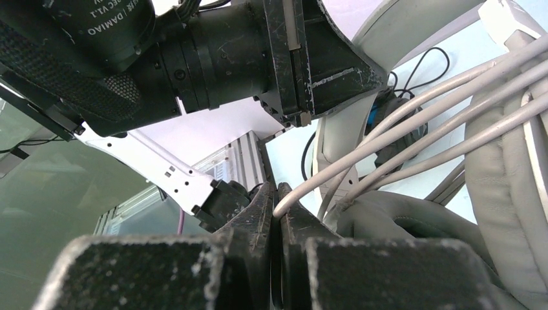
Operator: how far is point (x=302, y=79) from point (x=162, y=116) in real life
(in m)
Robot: Just about 0.087 meters.
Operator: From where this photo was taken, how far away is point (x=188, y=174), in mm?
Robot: Looks like 417 millimeters.
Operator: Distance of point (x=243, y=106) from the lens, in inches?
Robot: Point (x=243, y=106) sits about 27.9 inches away.
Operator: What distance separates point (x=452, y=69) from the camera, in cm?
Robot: Around 53.9 centimeters.
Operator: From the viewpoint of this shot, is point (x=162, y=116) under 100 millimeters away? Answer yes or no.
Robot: no
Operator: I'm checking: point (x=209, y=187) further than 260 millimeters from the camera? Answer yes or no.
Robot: yes
